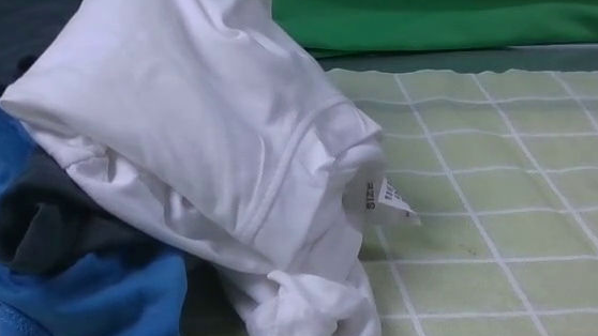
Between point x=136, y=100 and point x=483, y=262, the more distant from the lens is point x=483, y=262.
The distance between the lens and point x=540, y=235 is 457 mm.
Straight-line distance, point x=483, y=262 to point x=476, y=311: 37 mm.
